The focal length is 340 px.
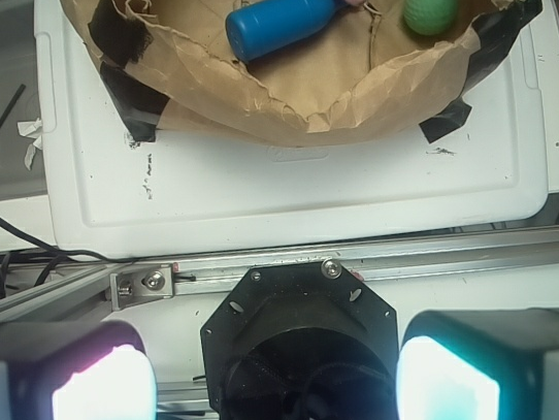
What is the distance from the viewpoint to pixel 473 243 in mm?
306

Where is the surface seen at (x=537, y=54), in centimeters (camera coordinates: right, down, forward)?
(25.4, -15.3, 32.1)

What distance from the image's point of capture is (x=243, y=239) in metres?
0.298

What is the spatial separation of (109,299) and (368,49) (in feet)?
1.035

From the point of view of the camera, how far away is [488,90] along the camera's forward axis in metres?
0.319

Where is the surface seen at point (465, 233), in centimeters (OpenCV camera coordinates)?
(16.8, 2.1, 30.7)

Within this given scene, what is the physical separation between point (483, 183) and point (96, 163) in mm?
351

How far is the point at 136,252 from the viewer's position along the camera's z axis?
295mm

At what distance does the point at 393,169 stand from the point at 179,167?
0.191m

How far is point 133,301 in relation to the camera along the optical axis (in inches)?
11.25

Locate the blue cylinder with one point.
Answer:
(281, 22)

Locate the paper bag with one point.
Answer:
(291,100)

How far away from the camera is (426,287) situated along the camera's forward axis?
30.2cm

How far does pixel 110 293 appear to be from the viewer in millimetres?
278

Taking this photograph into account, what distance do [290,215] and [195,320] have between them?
125 millimetres

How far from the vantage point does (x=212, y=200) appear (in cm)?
30.1
